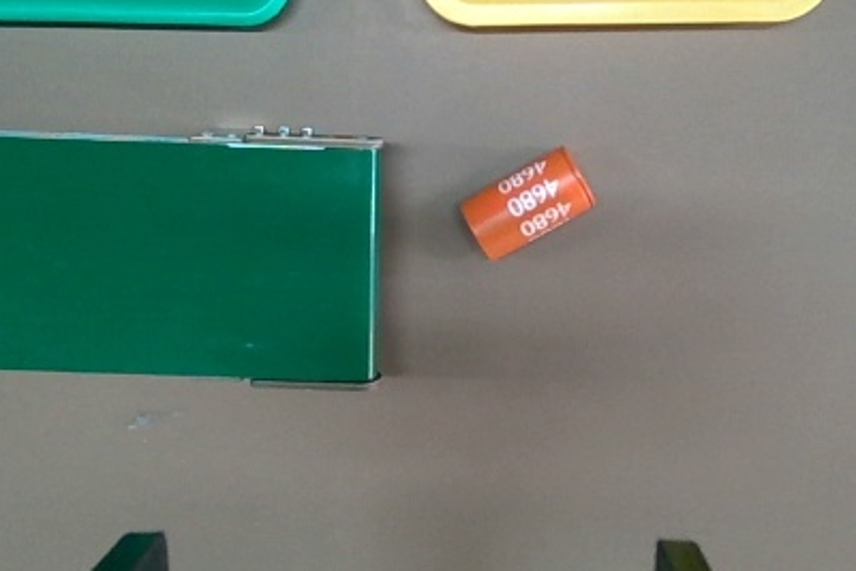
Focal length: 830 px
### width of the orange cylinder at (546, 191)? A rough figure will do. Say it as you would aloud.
four centimetres

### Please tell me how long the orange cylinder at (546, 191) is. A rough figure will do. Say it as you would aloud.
eight centimetres

